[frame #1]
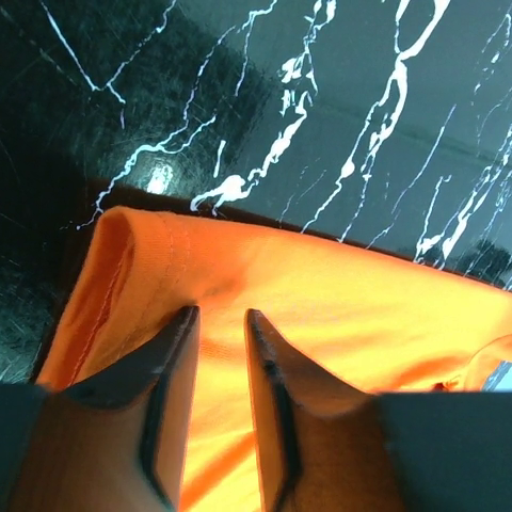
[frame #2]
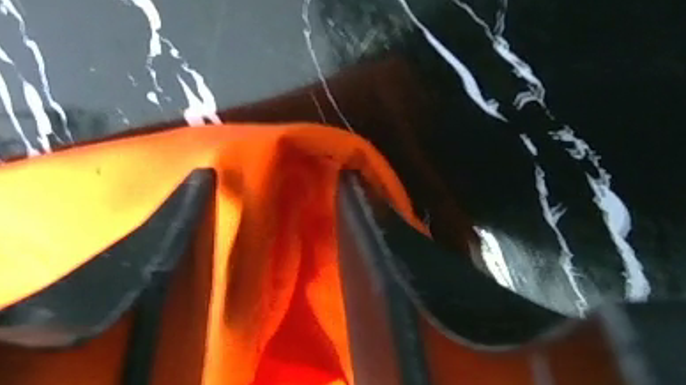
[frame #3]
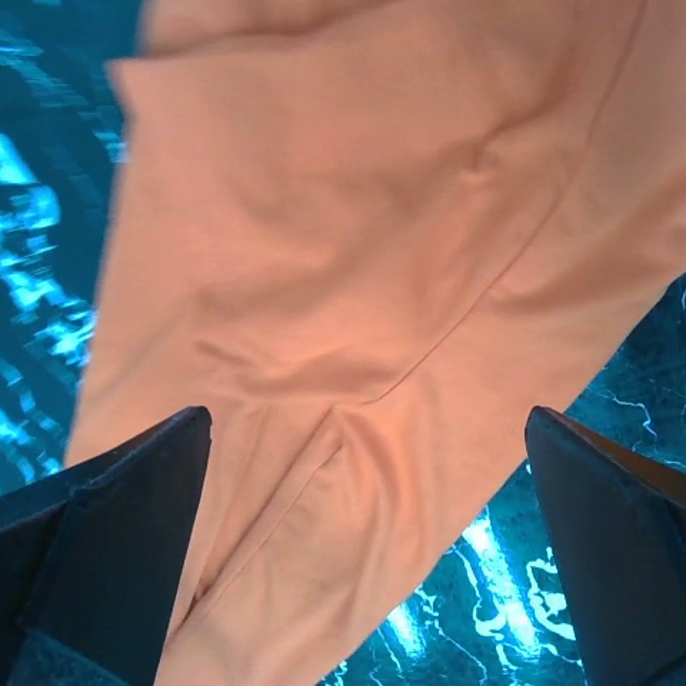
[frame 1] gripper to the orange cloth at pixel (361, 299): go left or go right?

Right

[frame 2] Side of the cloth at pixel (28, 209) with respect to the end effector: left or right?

Left

